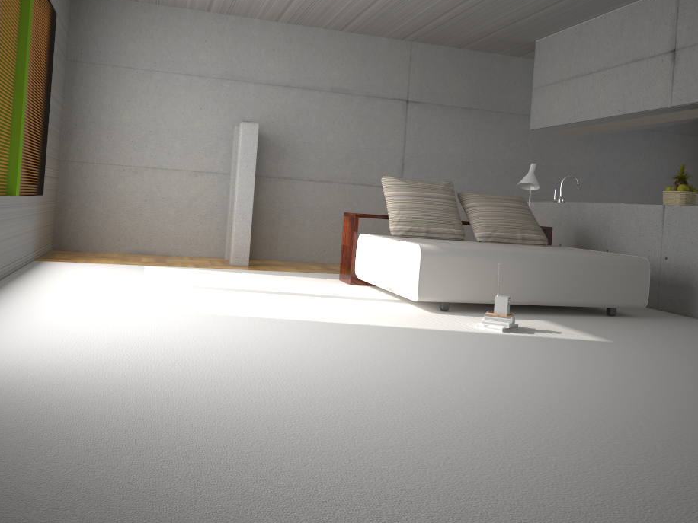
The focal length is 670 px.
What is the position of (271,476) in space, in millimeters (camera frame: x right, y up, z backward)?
(-217, -598, -1941)

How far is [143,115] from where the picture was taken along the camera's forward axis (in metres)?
8.26

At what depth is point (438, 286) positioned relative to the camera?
5260 millimetres

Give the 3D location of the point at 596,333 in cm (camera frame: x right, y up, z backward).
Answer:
(175, -51, -486)

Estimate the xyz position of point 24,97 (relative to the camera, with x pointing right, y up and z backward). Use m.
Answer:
(-2.76, 1.39, -5.59)

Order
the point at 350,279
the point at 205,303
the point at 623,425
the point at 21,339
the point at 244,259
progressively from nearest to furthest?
the point at 623,425
the point at 21,339
the point at 205,303
the point at 350,279
the point at 244,259

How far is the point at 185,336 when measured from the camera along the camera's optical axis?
3705mm

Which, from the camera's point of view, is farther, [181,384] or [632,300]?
[632,300]

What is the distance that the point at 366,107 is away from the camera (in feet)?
29.8

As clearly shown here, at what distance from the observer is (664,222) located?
21.3 ft

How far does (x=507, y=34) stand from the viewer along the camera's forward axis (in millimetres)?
8501

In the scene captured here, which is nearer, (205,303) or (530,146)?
(205,303)

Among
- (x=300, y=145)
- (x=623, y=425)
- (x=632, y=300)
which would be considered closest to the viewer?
(x=623, y=425)

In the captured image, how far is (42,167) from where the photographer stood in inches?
324

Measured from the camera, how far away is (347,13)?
8.01 metres

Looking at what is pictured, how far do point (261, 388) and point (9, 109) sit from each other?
4073 millimetres

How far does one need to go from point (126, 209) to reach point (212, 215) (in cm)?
106

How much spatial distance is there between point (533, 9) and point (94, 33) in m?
5.23

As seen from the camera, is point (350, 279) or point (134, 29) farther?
point (134, 29)

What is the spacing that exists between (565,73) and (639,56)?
4.23ft

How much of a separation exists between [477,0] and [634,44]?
171 centimetres

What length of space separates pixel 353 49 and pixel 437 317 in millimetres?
5105

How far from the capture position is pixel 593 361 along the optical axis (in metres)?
3.88
